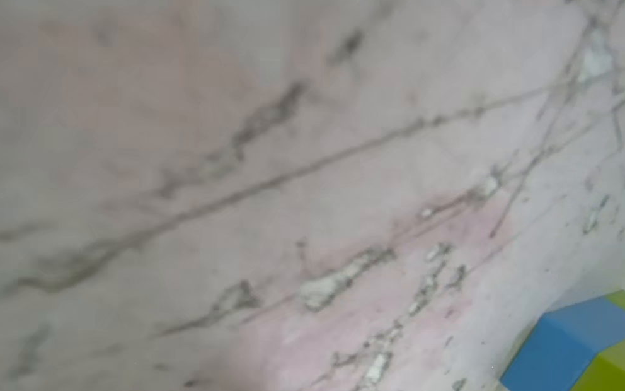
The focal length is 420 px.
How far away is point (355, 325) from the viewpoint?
0.084m

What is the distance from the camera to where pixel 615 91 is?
0.351 ft

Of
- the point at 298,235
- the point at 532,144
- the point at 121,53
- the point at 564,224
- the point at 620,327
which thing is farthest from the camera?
the point at 620,327

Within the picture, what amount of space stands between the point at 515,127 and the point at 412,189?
2.6 centimetres

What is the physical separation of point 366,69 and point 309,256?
0.086 ft

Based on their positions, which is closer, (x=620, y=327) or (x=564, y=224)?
(x=564, y=224)

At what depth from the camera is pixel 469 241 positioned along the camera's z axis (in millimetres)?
97

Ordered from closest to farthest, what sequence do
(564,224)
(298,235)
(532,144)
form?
(298,235)
(532,144)
(564,224)

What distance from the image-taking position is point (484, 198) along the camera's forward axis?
9.2cm

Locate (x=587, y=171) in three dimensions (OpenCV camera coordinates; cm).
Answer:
(7.0, -0.5, 11.9)

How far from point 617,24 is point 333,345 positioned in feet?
0.263

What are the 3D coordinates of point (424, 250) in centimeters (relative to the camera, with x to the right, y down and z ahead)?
(2.2, 1.1, 8.7)

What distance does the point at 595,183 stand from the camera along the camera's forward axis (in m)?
0.127

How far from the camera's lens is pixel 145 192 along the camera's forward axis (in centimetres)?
4.5

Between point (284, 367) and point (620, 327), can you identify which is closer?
point (284, 367)

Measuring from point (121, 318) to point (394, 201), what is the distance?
0.152 feet

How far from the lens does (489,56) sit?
0.072 meters

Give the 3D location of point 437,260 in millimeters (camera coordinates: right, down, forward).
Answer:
(26, 14, 93)

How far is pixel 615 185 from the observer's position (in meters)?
0.138

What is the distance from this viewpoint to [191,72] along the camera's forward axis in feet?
0.143

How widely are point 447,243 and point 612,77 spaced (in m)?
0.050
